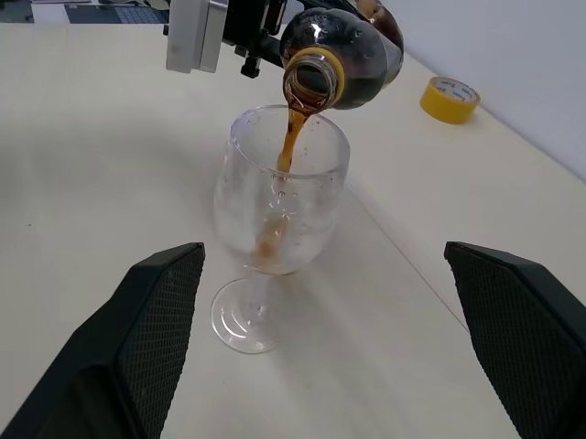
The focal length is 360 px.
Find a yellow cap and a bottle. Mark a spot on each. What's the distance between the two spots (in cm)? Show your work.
Yellow cap: at (449, 100), depth ~ 56.6 cm
Bottle: at (341, 55), depth ~ 16.8 cm
Difference across the image ~ 25.5 cm
Depth difference = 56.6 - 16.8 = 39.8 cm
Total distance = sqrt(difference across the image**2 + depth difference**2) = sqrt(25.5**2 + 39.8**2) = 47.3 cm
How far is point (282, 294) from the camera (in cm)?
31.2
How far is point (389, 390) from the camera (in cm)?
27.4
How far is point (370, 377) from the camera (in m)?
0.279
